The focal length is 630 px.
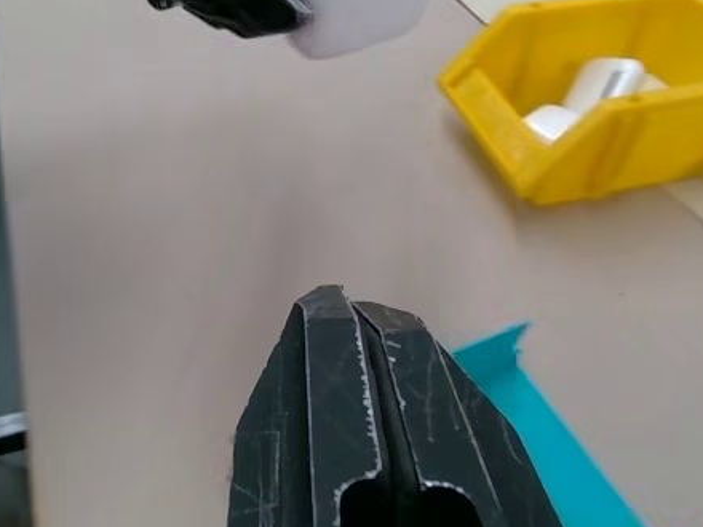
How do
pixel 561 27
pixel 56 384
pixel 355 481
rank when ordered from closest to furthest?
pixel 355 481, pixel 56 384, pixel 561 27

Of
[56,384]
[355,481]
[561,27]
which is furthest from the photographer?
[561,27]

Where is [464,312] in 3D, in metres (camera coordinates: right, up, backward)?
(0.059, -0.026, -0.338)

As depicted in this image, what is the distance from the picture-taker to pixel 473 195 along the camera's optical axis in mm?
395

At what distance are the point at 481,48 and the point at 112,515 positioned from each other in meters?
0.328

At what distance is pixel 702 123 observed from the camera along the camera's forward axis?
1.195ft

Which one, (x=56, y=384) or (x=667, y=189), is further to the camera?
(x=667, y=189)

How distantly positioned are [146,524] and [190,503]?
20 mm

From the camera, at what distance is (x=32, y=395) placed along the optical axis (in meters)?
0.289

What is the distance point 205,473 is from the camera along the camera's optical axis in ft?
0.892

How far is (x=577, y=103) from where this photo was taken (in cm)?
41.1

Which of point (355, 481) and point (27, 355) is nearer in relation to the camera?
point (355, 481)

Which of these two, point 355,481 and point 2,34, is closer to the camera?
point 355,481

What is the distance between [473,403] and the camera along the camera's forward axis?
0.225 ft

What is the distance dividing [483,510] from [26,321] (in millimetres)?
317

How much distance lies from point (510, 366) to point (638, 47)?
243 mm

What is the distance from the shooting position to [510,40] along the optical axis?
39.5 cm

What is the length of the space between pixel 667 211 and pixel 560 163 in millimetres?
87

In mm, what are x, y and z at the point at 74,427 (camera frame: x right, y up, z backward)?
(-128, -76, -281)

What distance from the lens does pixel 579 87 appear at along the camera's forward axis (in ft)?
1.359

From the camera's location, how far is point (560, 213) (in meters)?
0.386

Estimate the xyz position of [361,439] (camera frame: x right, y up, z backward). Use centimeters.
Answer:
(0.1, -1.7, -6.1)

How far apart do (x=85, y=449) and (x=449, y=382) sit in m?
0.253
